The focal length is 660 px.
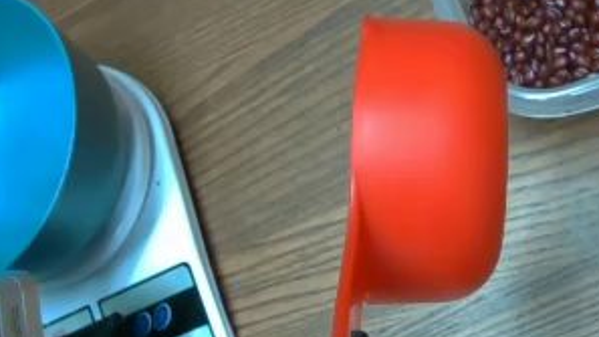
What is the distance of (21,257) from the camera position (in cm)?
33.4

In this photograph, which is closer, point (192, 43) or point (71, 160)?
point (71, 160)

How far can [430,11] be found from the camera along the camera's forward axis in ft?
1.264

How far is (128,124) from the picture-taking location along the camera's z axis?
39.5cm

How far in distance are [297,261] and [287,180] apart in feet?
0.162

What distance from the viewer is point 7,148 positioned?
0.436 m

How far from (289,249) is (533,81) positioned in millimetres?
167

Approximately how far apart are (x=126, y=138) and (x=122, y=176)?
0.022 meters

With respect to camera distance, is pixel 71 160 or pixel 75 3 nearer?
pixel 71 160

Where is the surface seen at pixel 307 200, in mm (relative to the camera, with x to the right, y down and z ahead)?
(6, 19, 388)

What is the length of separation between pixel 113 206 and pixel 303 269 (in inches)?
4.46

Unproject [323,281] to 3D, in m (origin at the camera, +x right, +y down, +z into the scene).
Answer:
(0.014, 0.064, 0.371)

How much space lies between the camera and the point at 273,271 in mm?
386

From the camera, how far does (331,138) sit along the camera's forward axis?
39.1cm

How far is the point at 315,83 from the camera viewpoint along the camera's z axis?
1.328 feet

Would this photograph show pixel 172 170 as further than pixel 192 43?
No

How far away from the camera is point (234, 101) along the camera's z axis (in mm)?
425

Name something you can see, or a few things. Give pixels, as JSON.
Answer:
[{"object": "measuring scoop", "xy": [430, 162]}]
